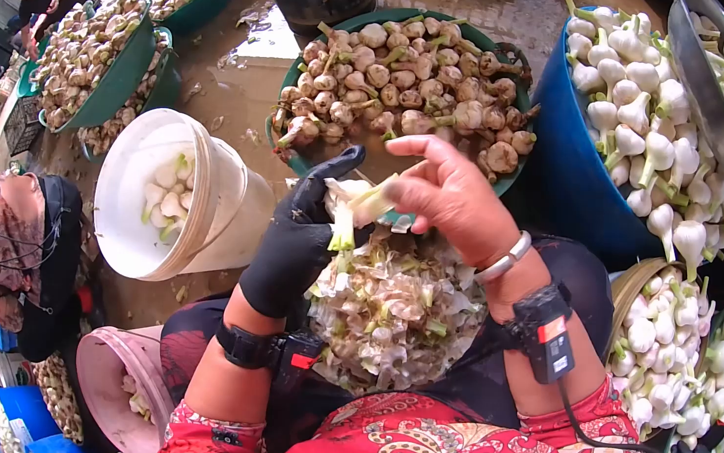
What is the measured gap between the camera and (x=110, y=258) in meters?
0.41

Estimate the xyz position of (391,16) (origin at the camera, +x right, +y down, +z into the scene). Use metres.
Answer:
(0.071, -0.519, 0.612)

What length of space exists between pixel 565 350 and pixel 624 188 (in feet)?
1.18

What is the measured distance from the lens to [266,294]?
0.24m

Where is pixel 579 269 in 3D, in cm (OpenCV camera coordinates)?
(22.4, 4.6, 25.1)

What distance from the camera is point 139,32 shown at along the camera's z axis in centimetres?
56.1

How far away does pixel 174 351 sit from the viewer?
0.28 m

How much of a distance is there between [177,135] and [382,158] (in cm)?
44.3

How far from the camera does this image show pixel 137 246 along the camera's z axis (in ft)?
1.75

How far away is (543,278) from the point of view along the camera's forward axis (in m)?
0.20

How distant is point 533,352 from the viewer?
0.568 feet

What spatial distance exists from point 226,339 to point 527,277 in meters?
0.26

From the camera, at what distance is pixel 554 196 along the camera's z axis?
51.2 centimetres

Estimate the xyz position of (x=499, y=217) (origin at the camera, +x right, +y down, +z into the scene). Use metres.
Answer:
(0.102, -0.006, 0.209)

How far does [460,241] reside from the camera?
8.56 inches

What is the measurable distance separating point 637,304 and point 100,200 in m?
0.94

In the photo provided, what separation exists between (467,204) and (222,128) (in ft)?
2.87
